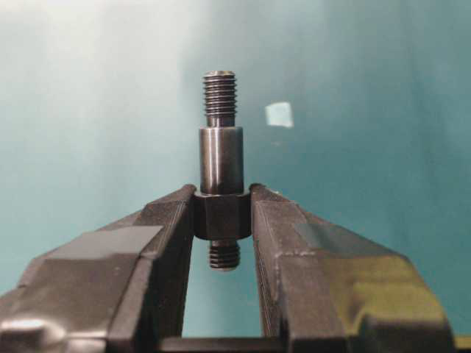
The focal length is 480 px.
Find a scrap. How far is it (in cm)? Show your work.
Position in the image: (280, 113)
Edge pixels: (266, 117), (292, 114)
Size in the image = sqrt((292 - 266)**2 + (117 - 114)**2) = 26 px
Real size ~ 1.4 cm
Depth = focal length * real size / size in the image = 480 * 1.4 / 26 = 25.8 cm
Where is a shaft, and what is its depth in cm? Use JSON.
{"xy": [221, 158], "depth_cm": 15.4}
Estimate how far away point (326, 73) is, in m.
0.251
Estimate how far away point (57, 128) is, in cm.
25.4
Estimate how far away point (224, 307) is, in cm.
22.4
